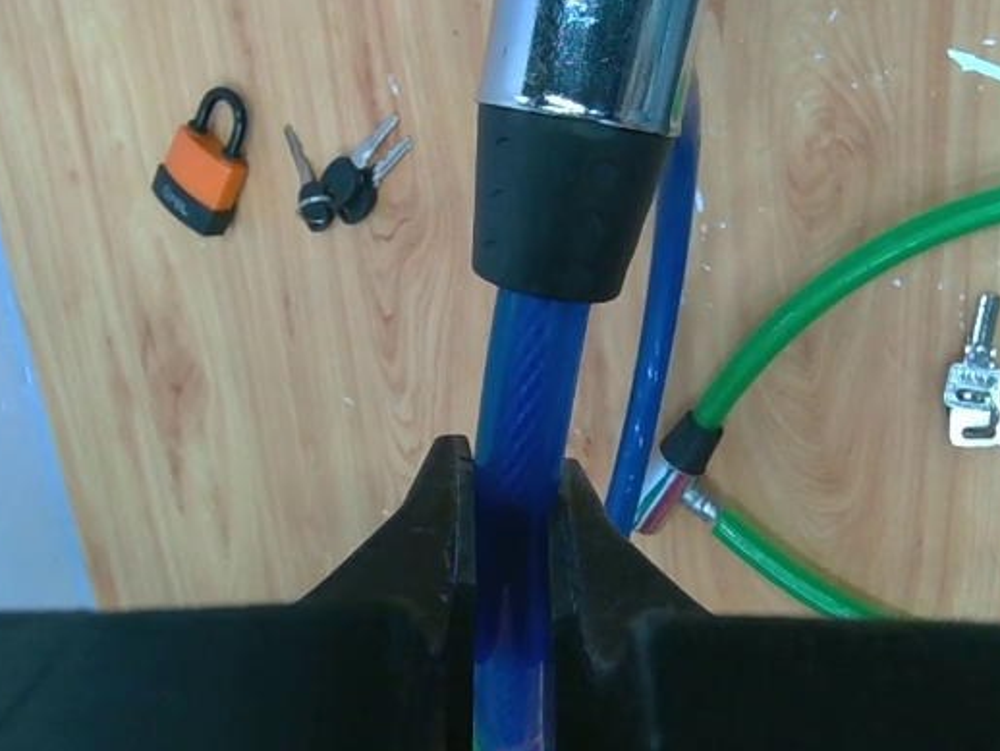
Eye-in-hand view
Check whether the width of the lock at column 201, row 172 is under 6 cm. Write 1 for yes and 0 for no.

1

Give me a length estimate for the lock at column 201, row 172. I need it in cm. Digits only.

7.1

